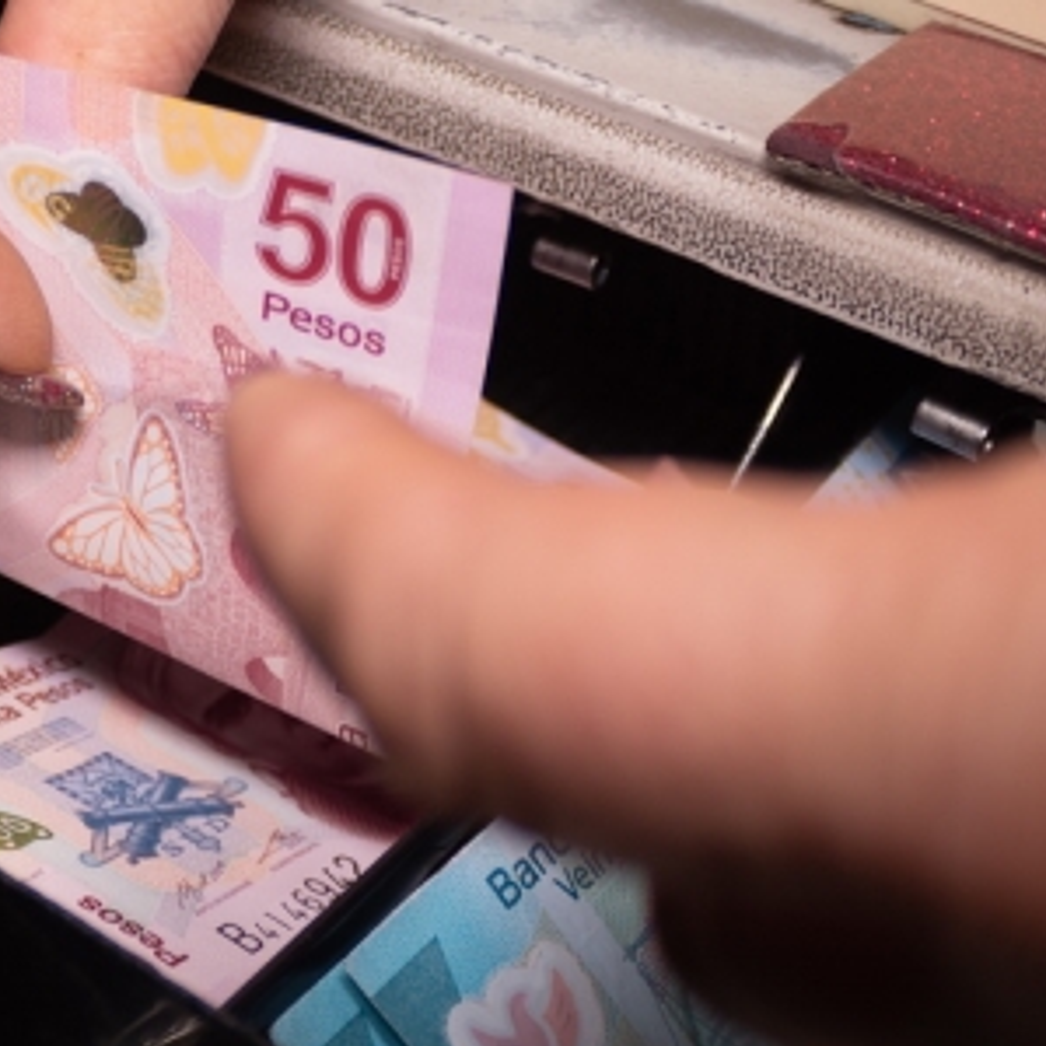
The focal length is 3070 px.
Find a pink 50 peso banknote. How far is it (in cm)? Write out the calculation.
Location: (183, 334)
Endpoints: (183, 103), (218, 676)
Size in the image = sqrt((218 - 183)^2 + (676 - 103)^2) = 574 px
Actual size: about 6.6 cm
Depth = focal length * actual size / size in the image = 3070 * 6.6 / 574 = 35.3 cm
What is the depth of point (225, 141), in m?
0.342
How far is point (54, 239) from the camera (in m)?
0.353
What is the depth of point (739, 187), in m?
0.345
